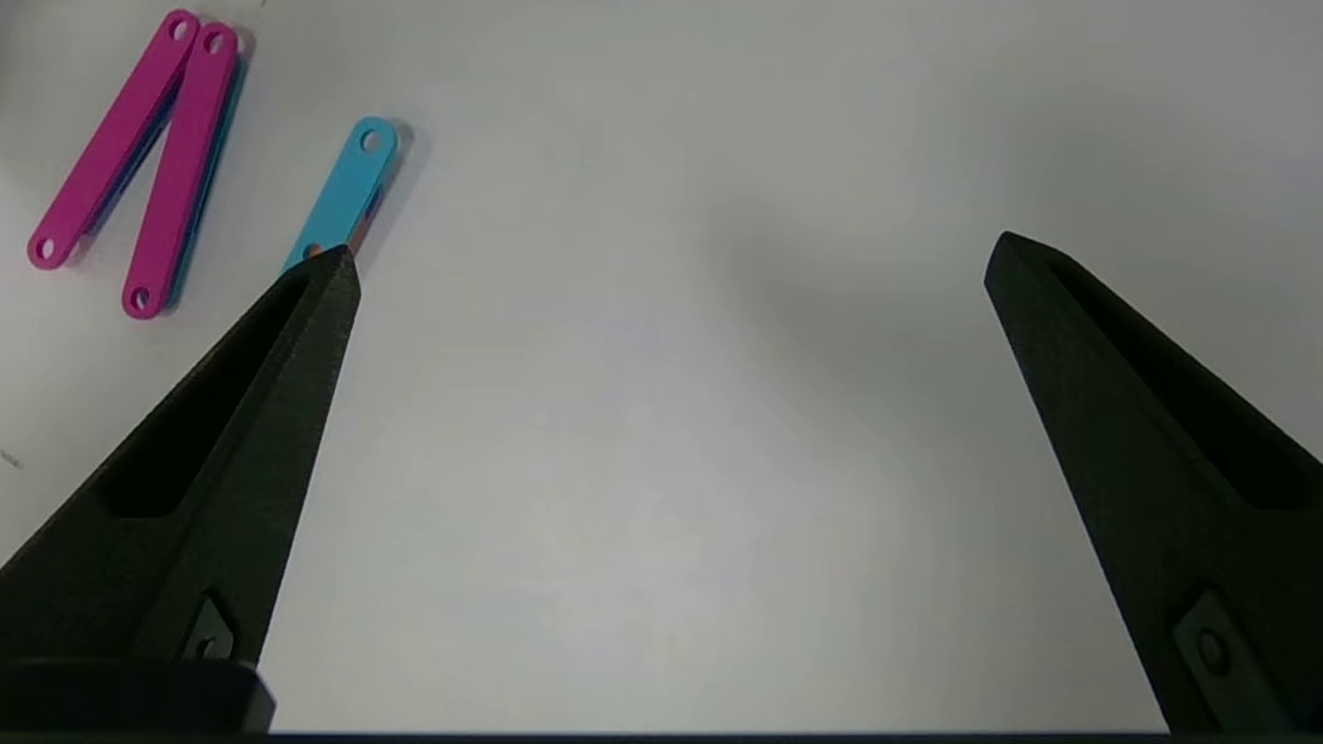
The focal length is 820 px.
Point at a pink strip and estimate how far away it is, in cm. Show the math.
Location: (135, 109)
Edges: (40, 267), (194, 15)
Size in pixels = √((194 - 40)² + (267 - 15)²) = 295 px
Physical size ≈ 12.9 cm
Depth = focal length · physical size / size in pixels = 820 · 12.9 / 295 = 35.9 cm
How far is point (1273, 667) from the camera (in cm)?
7.0
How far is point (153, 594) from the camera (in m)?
0.070
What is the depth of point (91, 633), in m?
0.066
